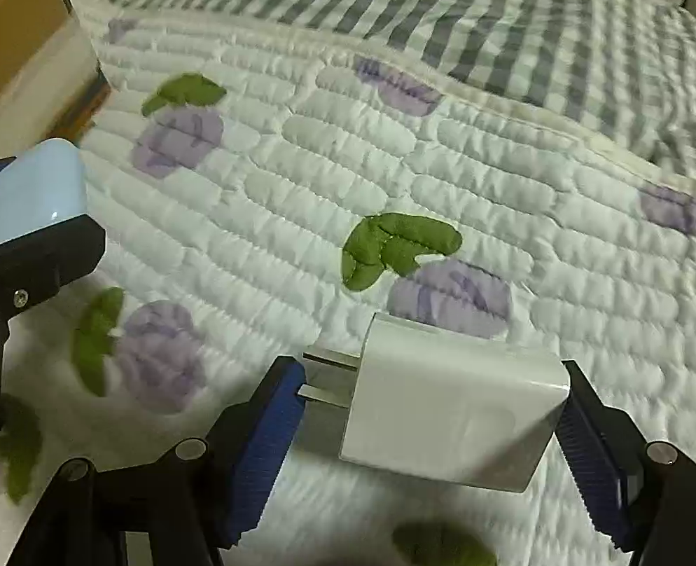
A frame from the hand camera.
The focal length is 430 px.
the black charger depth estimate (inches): black charger not visible
point x=321, y=560 depth value (inches): 5.0
more distant: the stiff white plug-in charger or point x=146, y=204: point x=146, y=204
